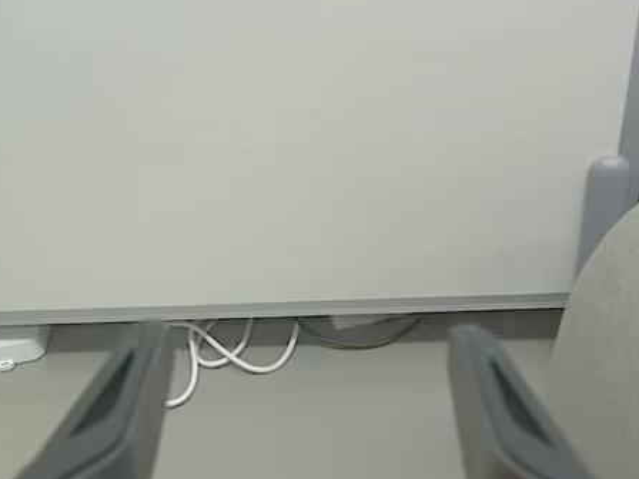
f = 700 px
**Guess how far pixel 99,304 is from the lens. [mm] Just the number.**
816

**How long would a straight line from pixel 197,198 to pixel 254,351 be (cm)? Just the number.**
21.4

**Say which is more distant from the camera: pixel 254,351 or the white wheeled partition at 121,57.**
pixel 254,351

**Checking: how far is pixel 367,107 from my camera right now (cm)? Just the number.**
67.4

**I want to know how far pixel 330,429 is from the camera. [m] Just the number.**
0.722

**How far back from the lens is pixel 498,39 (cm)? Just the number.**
63.4

